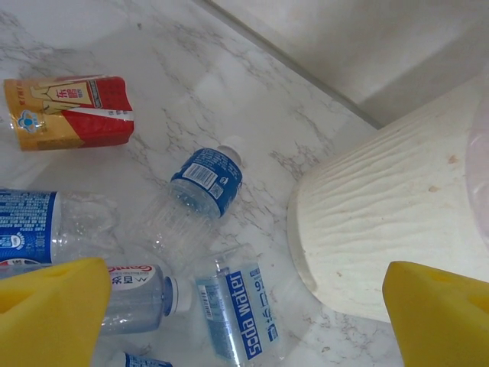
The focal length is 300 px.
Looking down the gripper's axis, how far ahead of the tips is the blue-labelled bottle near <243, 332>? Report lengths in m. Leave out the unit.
0.096
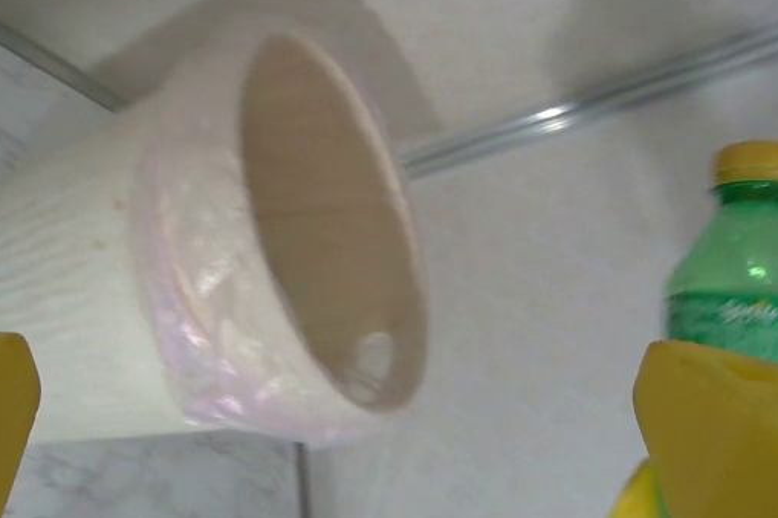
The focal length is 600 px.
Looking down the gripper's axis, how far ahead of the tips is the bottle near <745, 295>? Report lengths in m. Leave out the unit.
0.093
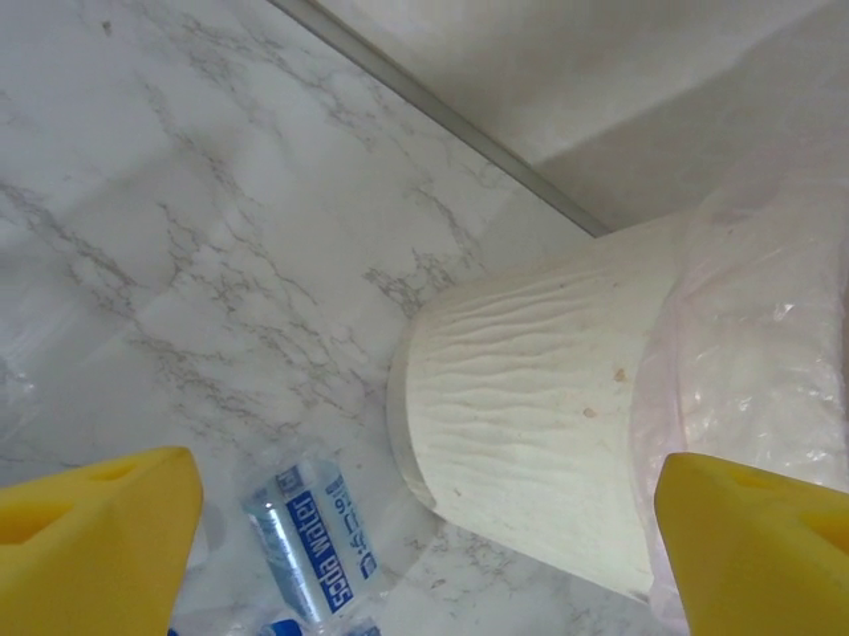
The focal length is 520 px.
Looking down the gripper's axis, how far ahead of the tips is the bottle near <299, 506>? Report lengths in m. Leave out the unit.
0.138
